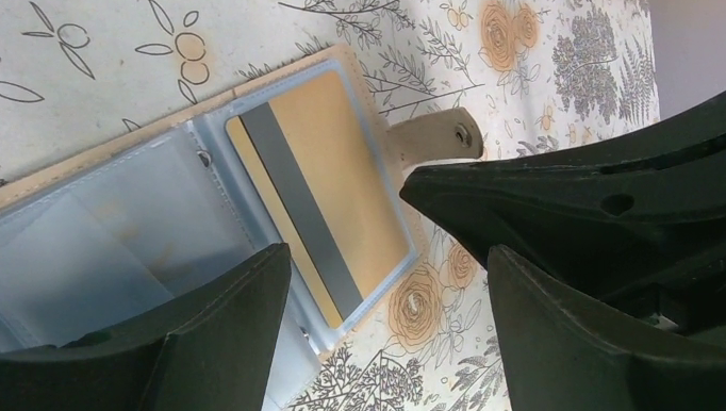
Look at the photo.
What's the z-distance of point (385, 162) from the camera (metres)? About 0.202 metres
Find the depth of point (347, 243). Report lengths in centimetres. About 18.2 centimetres
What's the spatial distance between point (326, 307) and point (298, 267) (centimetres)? About 2.0 centimetres
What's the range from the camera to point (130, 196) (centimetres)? About 13.6 centimetres
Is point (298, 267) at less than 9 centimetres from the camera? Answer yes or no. No
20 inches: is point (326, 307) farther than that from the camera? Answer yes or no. No
